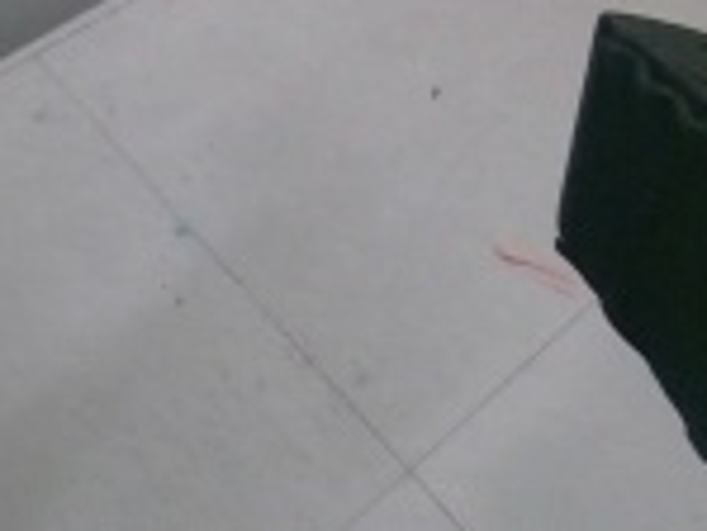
please estimate depth for pixel [149, 263]
Answer:
~15.8 cm
please estimate depth for pixel [206, 267]
Answer:
~16.0 cm
please estimate depth for pixel [438, 343]
Answer:
~16.5 cm
please estimate depth for pixel [666, 101]
Answer:
~9.7 cm
please estimate depth for pixel [92, 215]
Answer:
~15.9 cm
